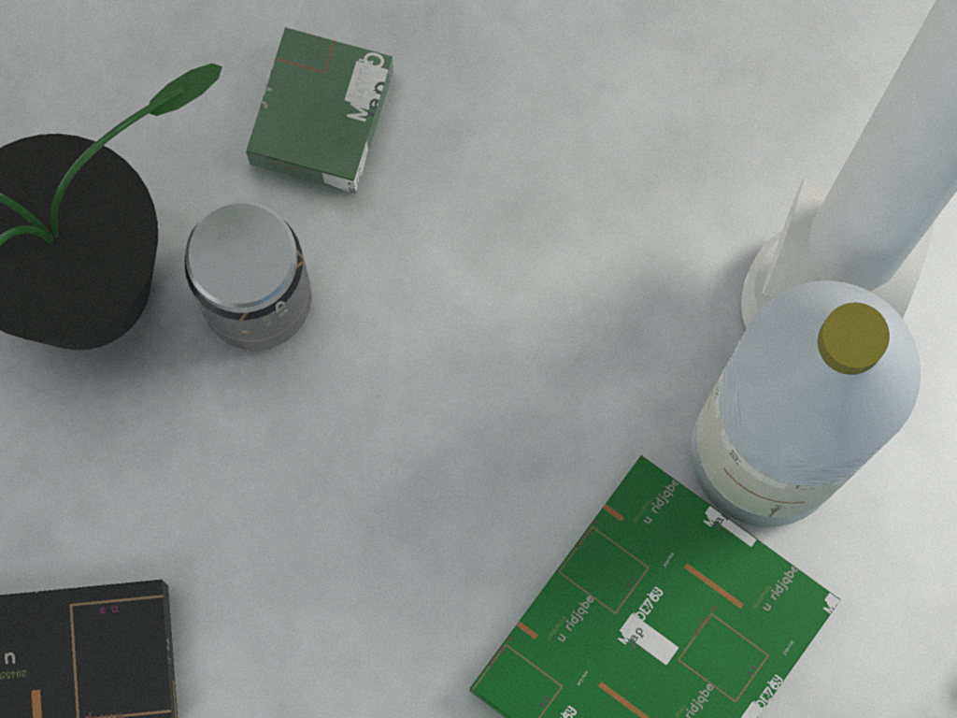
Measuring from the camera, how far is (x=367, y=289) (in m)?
1.37

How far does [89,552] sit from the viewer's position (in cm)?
134.0

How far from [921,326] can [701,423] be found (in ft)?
0.54

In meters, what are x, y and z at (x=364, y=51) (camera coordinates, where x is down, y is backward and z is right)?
(-0.179, -1.373, -0.066)

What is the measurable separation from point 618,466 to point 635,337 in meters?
0.08

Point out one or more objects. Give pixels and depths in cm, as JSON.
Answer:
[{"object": "jar", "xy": [248, 275], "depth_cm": 126.5}]

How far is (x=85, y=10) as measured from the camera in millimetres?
1406

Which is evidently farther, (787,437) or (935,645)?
(935,645)

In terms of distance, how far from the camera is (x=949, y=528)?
1.35m

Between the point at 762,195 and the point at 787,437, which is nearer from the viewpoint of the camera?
the point at 787,437

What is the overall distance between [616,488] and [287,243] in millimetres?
231

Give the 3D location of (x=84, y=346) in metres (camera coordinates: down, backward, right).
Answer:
(-0.007, -1.333, -0.223)

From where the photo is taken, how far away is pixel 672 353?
1366 millimetres

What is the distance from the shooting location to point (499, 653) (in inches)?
51.30

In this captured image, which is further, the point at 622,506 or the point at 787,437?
the point at 622,506

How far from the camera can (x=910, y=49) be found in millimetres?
961

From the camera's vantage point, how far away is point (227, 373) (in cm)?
136.2

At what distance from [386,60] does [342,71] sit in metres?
0.03
